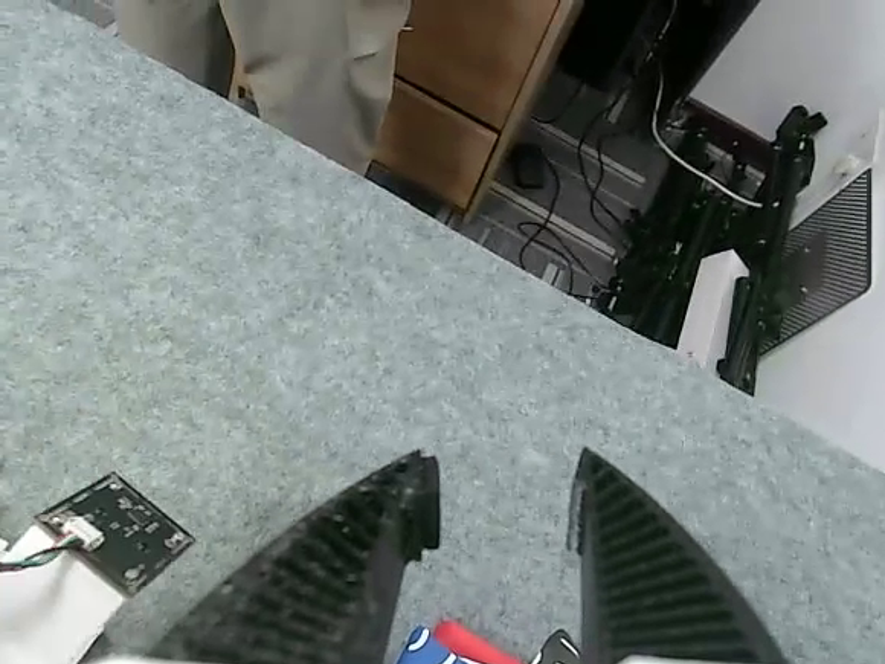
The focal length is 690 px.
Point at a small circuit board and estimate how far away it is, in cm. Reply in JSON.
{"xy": [144, 542], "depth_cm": 30.2}
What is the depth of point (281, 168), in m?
0.40
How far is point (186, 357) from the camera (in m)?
0.34
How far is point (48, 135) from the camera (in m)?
0.37
